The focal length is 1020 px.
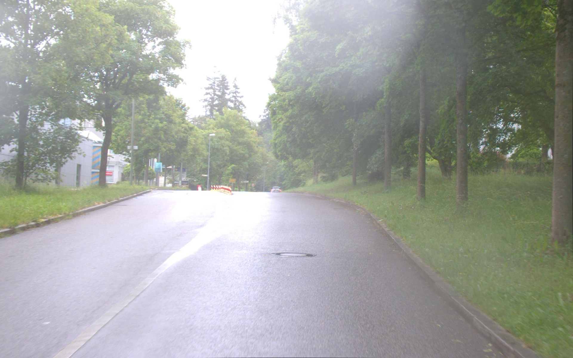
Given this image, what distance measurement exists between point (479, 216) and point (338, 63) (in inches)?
859

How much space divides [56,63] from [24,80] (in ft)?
5.61

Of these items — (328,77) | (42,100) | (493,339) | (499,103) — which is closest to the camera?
(493,339)

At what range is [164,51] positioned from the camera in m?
50.0

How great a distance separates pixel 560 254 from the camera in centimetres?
1368

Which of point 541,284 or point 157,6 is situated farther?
point 157,6

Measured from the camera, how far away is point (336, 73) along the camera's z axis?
42126 mm

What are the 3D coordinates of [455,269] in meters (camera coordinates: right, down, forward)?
(2.15, 1.18, 12.87)

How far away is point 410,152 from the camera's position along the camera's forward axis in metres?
47.2

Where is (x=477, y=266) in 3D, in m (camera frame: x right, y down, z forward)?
(2.42, 1.14, 12.85)

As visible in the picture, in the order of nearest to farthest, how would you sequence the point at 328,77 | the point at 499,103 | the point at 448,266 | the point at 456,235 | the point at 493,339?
the point at 493,339, the point at 448,266, the point at 456,235, the point at 499,103, the point at 328,77

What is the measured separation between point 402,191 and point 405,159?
45.1 ft

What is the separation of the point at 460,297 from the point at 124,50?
3930 centimetres

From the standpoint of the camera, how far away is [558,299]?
954cm

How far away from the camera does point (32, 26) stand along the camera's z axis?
40.7 meters

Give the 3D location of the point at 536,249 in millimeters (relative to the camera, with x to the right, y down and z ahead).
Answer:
(3512, 1029, 14243)

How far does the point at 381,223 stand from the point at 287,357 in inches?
714

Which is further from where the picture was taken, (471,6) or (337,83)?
(337,83)

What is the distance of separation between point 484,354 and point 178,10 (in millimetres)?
46968

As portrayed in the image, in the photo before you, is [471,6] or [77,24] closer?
[471,6]

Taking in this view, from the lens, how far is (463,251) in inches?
593

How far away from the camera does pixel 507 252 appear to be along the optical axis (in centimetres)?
1454

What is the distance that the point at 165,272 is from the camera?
532 inches
